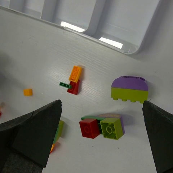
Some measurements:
Q1. How broad is the purple-on-lime lego located at (x=129, y=87) in mm?
A1. roughly 41 millimeters

Q2. How long is the purple-on-lime lego located at (x=129, y=87) in reality in mm?
A2. roughly 63 millimeters

